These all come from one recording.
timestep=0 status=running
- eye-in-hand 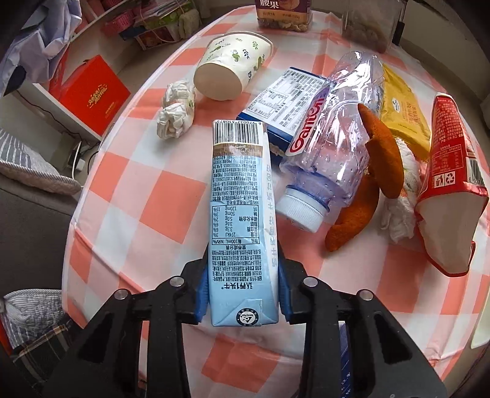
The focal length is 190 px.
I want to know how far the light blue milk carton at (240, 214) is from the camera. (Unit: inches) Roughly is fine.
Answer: I'd say 4 inches.
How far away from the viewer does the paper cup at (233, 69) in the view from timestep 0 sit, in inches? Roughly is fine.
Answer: Somewhere near 6 inches.
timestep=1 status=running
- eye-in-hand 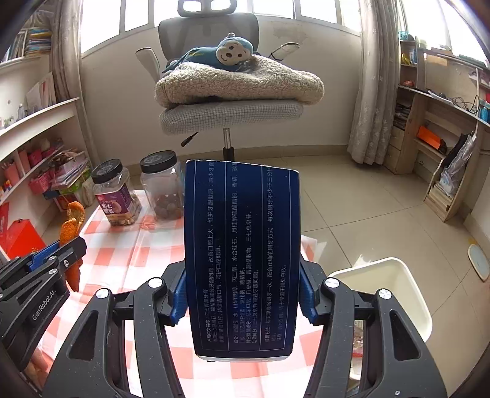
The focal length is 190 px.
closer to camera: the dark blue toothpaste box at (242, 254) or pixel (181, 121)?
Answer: Pretty sure it's the dark blue toothpaste box at (242, 254).
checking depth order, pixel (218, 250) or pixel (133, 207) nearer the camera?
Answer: Pixel (218, 250) is closer.
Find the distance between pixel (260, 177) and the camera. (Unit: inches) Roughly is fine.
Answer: Its depth is about 4 inches.
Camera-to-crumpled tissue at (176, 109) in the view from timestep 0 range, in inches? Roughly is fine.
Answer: It's about 6 inches away.
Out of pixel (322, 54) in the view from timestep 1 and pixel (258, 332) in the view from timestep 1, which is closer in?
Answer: Pixel (258, 332) in the view from timestep 1, by the look of it.
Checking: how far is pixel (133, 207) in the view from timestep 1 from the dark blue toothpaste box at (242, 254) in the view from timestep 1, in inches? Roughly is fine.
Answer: approx 19 inches
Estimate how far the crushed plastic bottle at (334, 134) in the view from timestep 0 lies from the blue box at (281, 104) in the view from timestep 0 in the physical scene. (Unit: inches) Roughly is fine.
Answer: Roughly 3 inches.
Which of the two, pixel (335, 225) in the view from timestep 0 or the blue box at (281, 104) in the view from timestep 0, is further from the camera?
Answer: The blue box at (281, 104) in the view from timestep 0, by depth.
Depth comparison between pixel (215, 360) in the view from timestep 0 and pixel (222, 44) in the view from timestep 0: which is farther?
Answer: It's pixel (222, 44) in the view from timestep 0.
